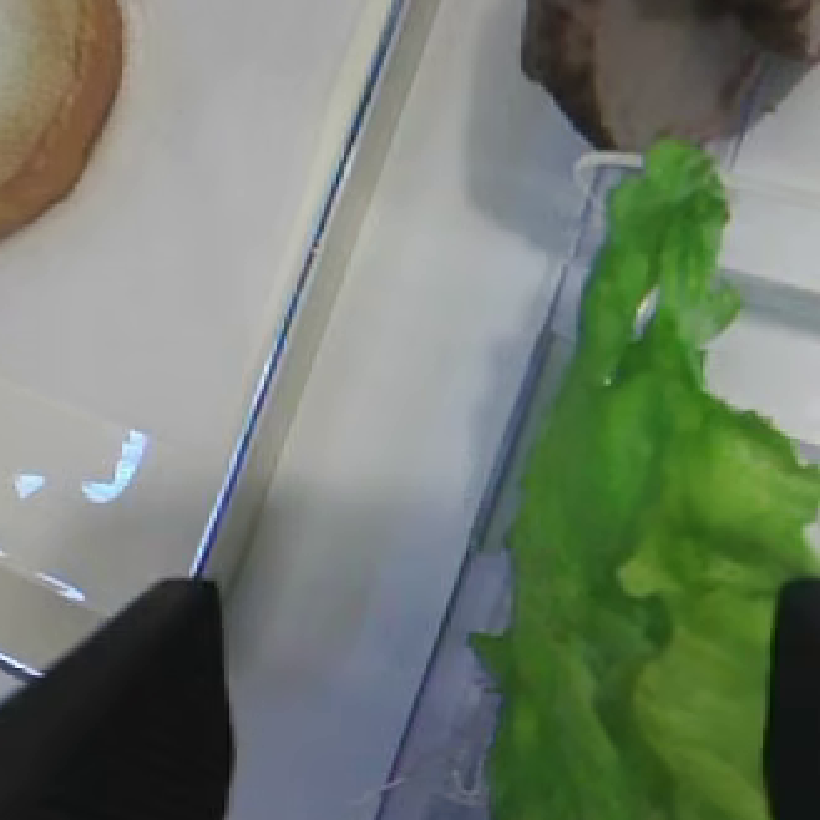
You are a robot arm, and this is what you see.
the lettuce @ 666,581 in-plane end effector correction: 1.9 centimeters to the right, then 0.2 centimeters up
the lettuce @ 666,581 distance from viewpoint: 14.2 centimeters
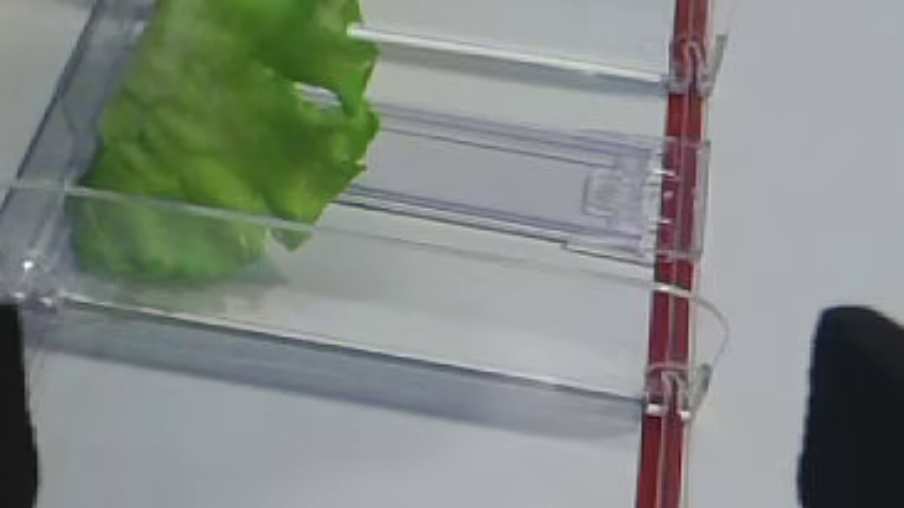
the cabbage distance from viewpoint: 29.1 centimeters
